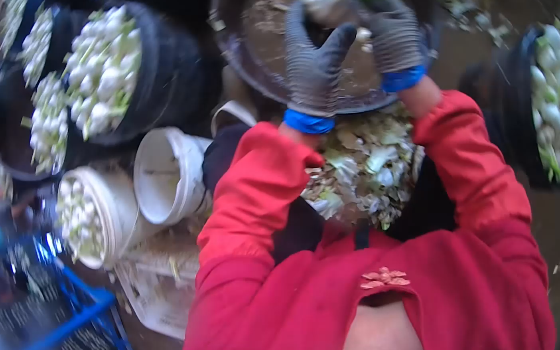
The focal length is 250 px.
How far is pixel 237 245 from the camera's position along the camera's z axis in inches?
10.85

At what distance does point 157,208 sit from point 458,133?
0.774m

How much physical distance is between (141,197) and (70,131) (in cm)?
31.2

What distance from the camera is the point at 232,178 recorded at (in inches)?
12.02

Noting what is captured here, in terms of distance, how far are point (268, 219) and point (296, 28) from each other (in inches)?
9.27

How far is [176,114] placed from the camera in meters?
0.618

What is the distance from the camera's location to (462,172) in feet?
0.795

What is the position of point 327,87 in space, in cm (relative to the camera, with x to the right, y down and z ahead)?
(5.4, -9.3, 25.3)

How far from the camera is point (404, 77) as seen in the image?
24.5 cm

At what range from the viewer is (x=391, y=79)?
261 millimetres

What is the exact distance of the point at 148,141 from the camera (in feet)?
2.141

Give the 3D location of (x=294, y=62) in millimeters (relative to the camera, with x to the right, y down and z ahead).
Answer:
(19, -128, 262)

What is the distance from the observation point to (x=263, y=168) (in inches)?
11.70

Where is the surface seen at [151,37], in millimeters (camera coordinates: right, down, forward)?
(-259, -281, 395)

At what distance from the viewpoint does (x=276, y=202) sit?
0.975 ft

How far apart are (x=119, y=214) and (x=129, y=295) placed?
18.11 inches

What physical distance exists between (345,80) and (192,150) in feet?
1.469
